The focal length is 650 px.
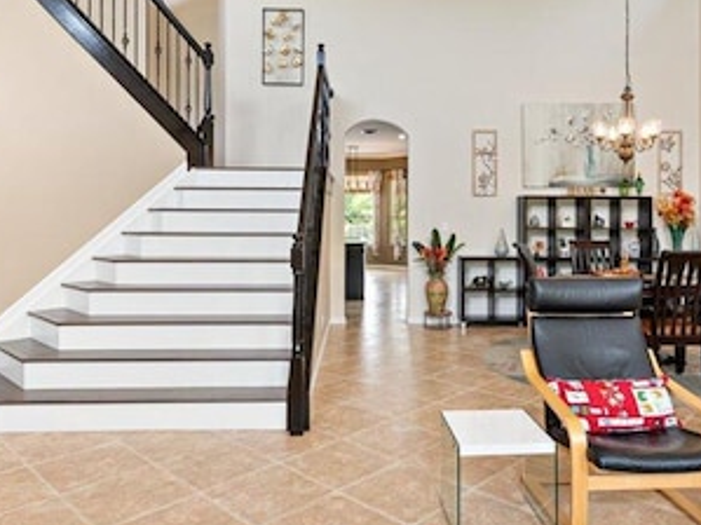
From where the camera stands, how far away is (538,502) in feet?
9.59

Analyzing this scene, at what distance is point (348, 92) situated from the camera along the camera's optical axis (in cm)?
722

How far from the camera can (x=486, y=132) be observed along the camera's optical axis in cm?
721

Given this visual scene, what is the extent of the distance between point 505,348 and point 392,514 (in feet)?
11.4

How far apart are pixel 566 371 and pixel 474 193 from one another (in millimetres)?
4406

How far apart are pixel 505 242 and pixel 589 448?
4812 millimetres

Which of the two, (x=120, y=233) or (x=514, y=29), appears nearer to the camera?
(x=120, y=233)

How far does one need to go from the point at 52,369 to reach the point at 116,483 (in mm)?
1206

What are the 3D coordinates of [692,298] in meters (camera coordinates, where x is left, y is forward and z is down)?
(-2.54, 4.76, 0.25)

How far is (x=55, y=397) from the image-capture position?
13.1ft

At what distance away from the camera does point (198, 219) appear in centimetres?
548

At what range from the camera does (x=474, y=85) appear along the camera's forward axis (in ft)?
23.6

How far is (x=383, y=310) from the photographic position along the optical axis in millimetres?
8555

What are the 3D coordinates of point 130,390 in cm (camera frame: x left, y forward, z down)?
(131, 408, 74)

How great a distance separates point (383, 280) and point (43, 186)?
7916 mm

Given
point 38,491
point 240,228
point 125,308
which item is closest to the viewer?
point 38,491

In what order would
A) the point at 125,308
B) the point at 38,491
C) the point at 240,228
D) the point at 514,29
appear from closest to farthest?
the point at 38,491 → the point at 125,308 → the point at 240,228 → the point at 514,29

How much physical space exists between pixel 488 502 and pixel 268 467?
109 cm

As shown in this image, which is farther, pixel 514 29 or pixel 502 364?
pixel 514 29

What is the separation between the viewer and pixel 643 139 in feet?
19.0

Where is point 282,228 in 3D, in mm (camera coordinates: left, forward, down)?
(545, 5373, -302)

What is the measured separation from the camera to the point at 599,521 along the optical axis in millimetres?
2787

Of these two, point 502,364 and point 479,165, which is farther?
point 479,165
